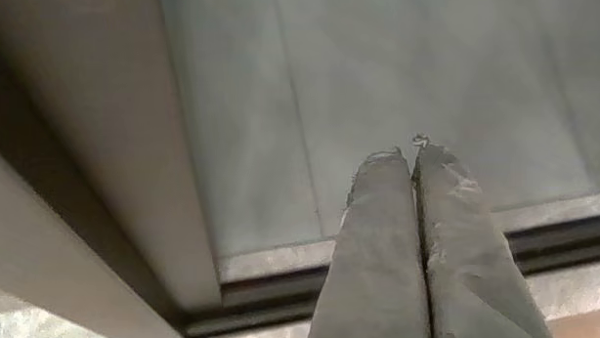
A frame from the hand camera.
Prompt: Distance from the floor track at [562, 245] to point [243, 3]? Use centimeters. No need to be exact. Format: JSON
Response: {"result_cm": 82}

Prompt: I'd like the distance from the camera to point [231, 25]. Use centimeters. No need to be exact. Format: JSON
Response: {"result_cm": 132}

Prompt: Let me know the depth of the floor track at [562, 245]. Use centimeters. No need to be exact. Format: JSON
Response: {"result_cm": 125}

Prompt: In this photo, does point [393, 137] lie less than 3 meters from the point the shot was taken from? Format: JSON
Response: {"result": true}

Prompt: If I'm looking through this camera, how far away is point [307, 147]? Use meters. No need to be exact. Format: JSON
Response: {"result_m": 1.27}

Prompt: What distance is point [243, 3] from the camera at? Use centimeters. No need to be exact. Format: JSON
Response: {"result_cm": 134}

